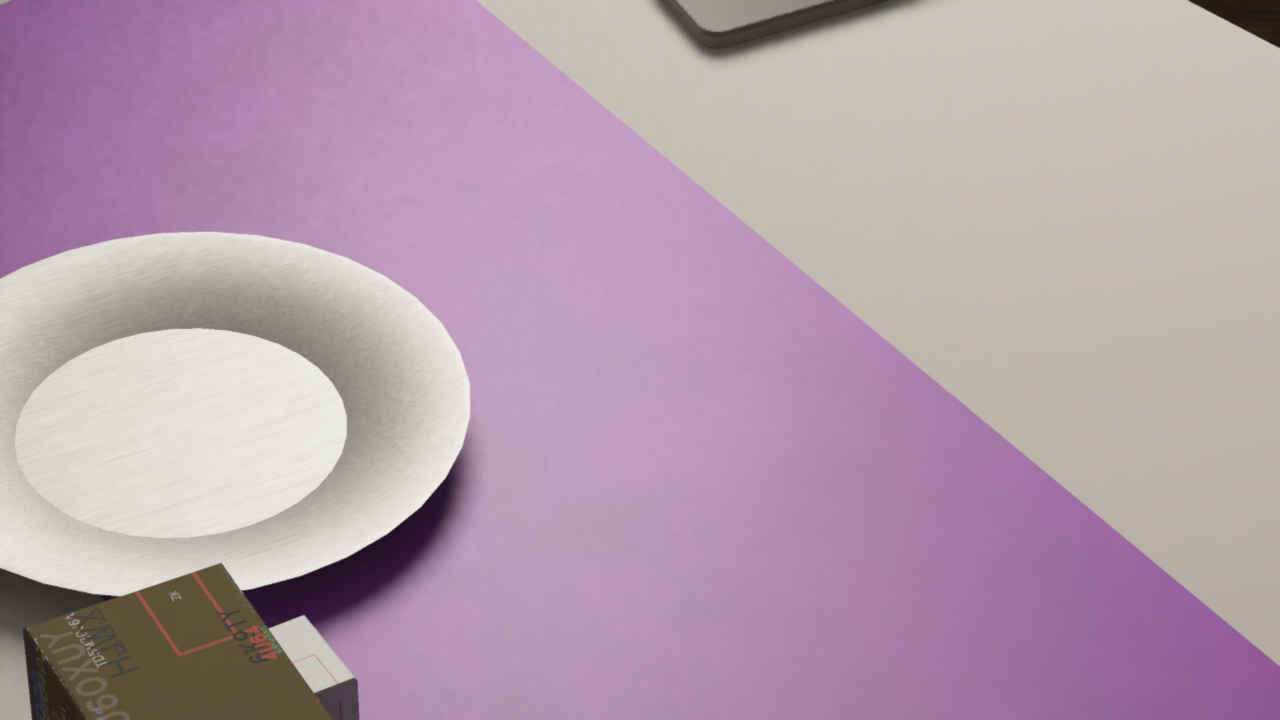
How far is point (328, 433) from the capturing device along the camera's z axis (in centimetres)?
185.7

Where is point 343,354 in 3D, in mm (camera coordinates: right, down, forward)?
(-110, -2, 1887)

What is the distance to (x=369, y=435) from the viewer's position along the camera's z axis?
1.85m

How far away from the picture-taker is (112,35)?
2.06m

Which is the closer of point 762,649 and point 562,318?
point 762,649

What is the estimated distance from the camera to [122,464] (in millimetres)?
1843

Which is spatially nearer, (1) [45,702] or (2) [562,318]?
(1) [45,702]

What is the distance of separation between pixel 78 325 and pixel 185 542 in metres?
0.13

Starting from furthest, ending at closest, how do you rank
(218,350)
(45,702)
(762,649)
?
(218,350) → (762,649) → (45,702)

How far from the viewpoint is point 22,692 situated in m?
1.75

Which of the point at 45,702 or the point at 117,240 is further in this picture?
the point at 117,240

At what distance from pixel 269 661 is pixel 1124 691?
36.9cm

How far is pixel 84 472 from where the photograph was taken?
1.84 metres

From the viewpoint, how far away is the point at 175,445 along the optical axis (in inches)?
72.90

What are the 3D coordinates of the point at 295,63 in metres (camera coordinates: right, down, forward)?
(-0.138, -0.119, 2.047)

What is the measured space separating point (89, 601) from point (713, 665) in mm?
221

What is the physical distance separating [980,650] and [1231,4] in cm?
140.1

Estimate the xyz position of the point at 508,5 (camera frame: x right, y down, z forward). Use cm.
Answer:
(-5.4, -14.4, 208.1)

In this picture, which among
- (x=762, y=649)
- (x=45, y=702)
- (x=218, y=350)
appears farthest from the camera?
(x=218, y=350)

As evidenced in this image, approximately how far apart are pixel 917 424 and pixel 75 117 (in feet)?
1.24

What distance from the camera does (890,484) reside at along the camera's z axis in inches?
72.45

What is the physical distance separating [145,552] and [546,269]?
0.22 m

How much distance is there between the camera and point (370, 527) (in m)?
1.80
